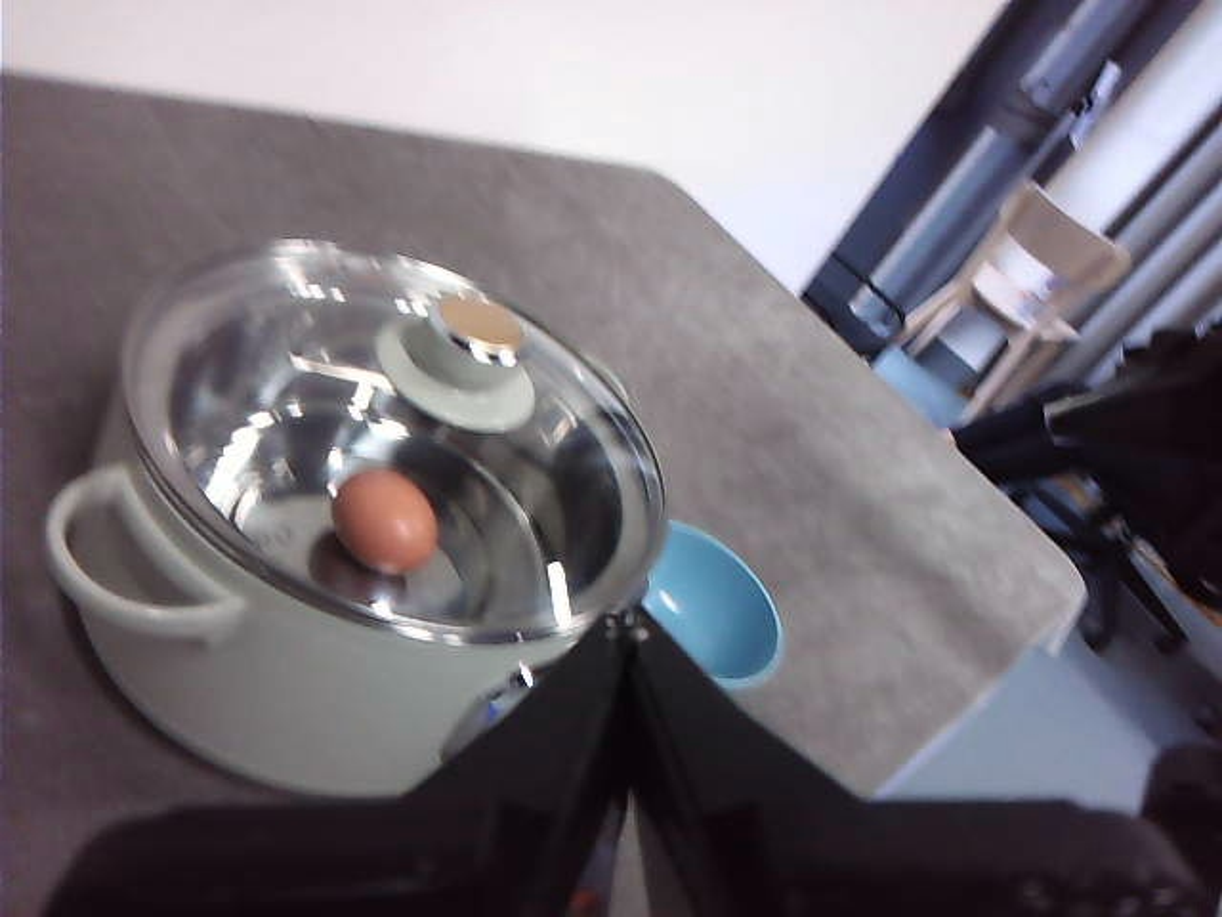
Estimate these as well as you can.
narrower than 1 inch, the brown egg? No
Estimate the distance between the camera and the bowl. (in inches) 22 inches
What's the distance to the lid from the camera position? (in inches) 17 inches
